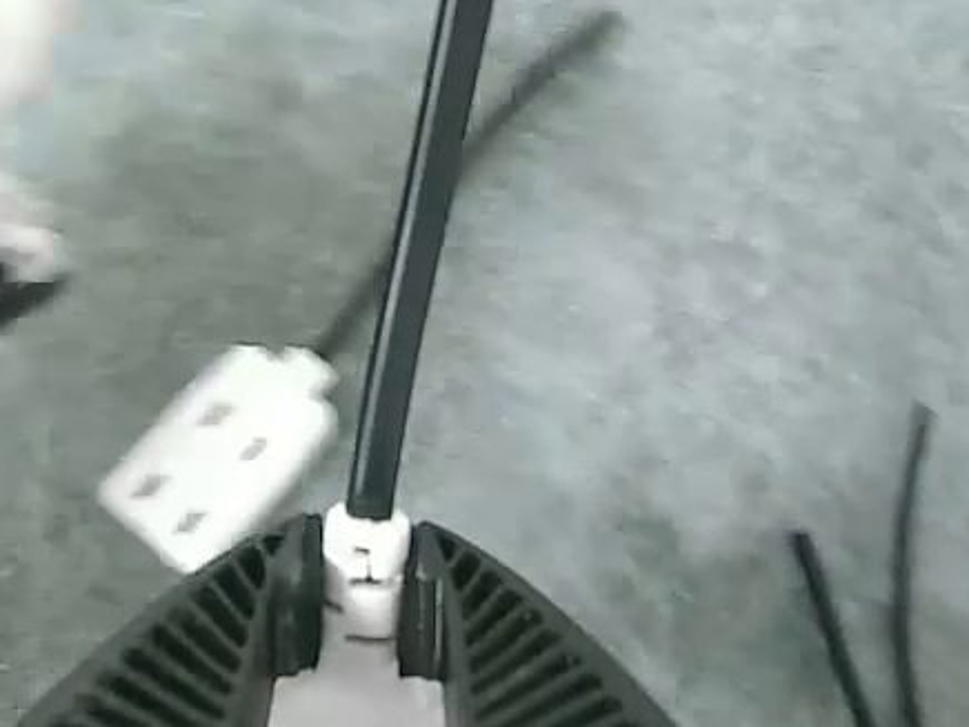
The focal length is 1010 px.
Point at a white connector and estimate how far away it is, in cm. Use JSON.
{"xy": [203, 479], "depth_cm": 24.9}
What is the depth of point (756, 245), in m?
0.267
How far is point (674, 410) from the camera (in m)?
0.256
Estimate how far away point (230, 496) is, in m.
0.248
